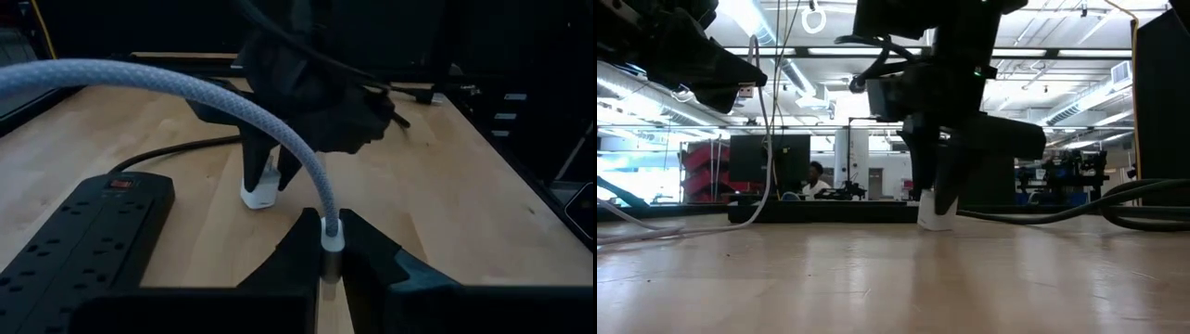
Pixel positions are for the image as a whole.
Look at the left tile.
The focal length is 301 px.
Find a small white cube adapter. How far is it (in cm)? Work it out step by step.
Pixel: (262, 188)
Opposite edges: (246, 206), (279, 173)
Size in pixels = sqrt((279 - 246)^2 + (206 - 173)^2) = 47 px
True size ≈ 5.0 cm
Distance from the camera = focal length * true size / size in pixels = 301 * 5.0 / 47 = 32.0 cm
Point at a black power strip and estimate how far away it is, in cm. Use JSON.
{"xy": [84, 242], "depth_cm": 23.9}
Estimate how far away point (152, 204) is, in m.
0.284
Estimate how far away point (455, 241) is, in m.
0.291
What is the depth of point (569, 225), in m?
0.306
